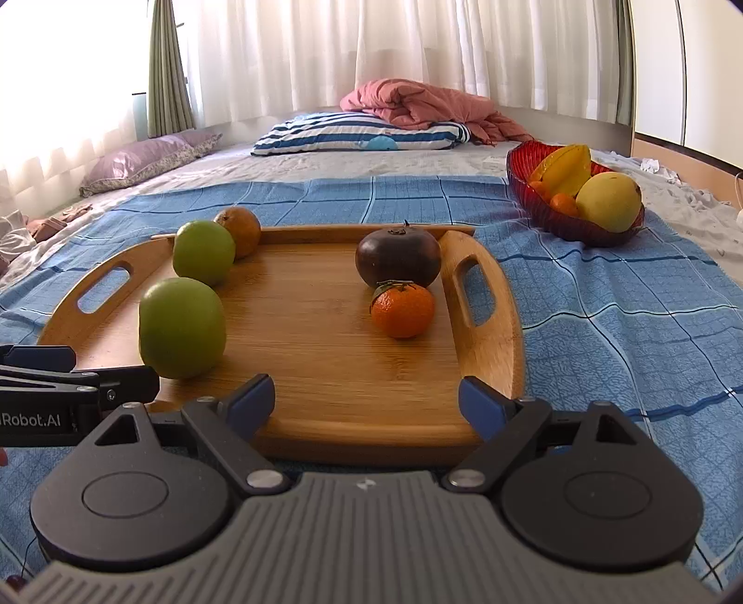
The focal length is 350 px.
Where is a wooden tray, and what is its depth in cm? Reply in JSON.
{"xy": [360, 395], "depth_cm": 18.4}
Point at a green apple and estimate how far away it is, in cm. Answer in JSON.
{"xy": [181, 313], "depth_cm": 17.7}
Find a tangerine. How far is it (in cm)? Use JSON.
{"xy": [400, 309], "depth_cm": 21.0}
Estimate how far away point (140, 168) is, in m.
1.042
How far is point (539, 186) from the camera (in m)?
0.390
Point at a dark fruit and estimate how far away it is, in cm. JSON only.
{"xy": [406, 252], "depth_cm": 24.1}
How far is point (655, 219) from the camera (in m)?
0.404
